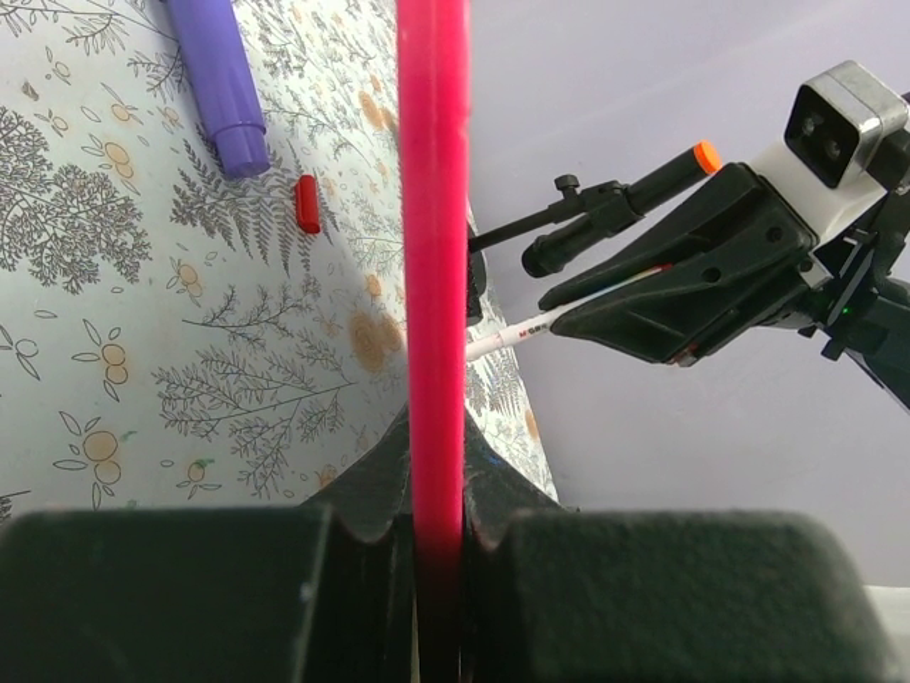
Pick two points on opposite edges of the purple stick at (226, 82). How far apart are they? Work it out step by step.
Real size ≈ 3.2 cm
Endpoints: (193, 93), (250, 76)
Apparent size = √((250 − 193)² + (93 − 76)²) = 59 px
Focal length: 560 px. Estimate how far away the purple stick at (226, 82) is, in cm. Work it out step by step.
Distance = focal length × real size ÷ apparent size = 560 × 3.2 ÷ 59 = 30.4 cm
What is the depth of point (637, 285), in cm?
27.9
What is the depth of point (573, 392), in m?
0.757
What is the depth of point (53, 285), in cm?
20.2
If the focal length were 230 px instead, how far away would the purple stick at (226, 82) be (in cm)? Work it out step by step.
Distance = focal length × real size ÷ apparent size = 230 × 3.2 ÷ 59 = 12.5 cm
